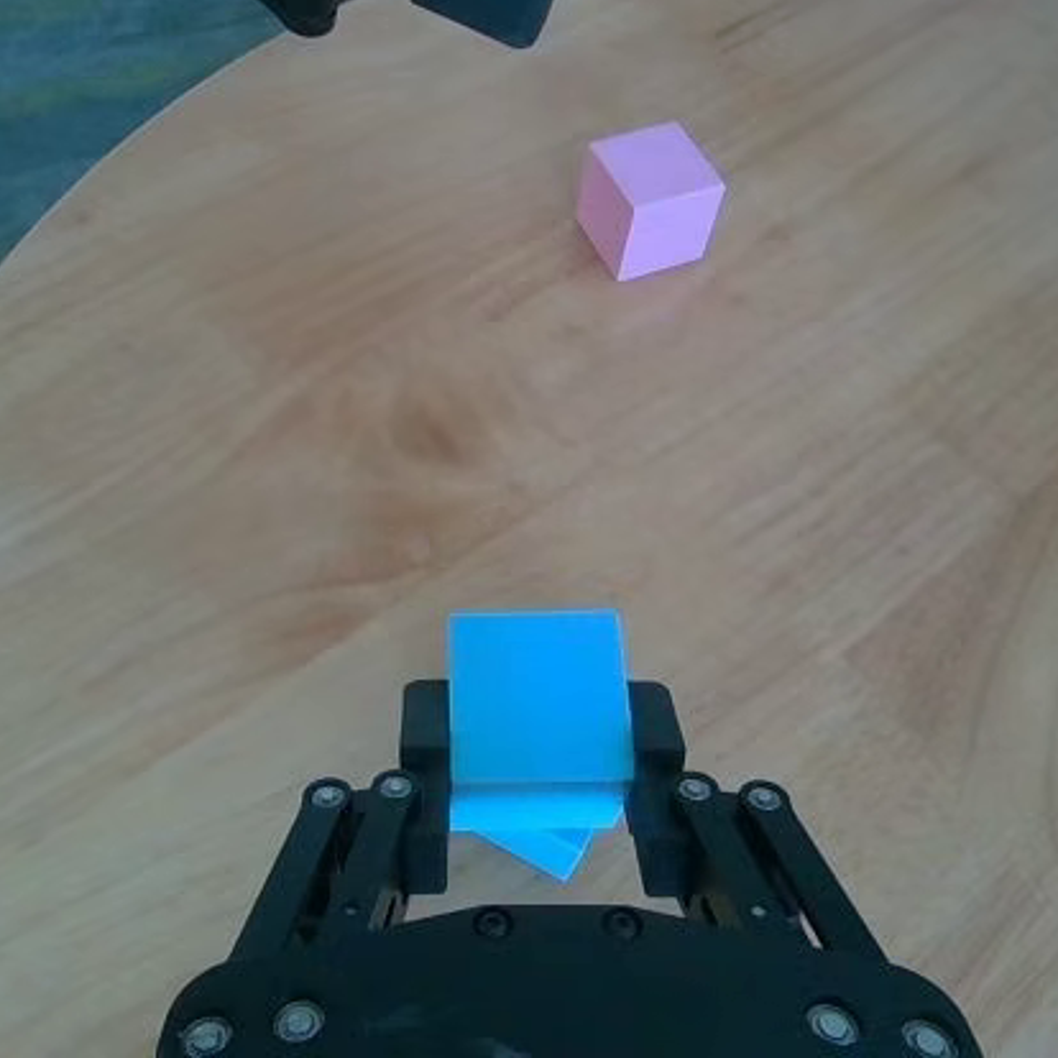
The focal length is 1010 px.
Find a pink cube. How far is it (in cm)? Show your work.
Pixel: (650, 190)
Opposite edges: (578, 218), (721, 181)
Apparent size = sqrt((721 - 578)**2 + (218 - 181)**2) = 148 px
Actual size ~ 4.5 cm
Depth = focal length * actual size / apparent size = 1010 * 4.5 / 148 = 30.7 cm
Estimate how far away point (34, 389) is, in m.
0.28
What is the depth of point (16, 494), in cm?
26.0
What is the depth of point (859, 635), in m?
0.25
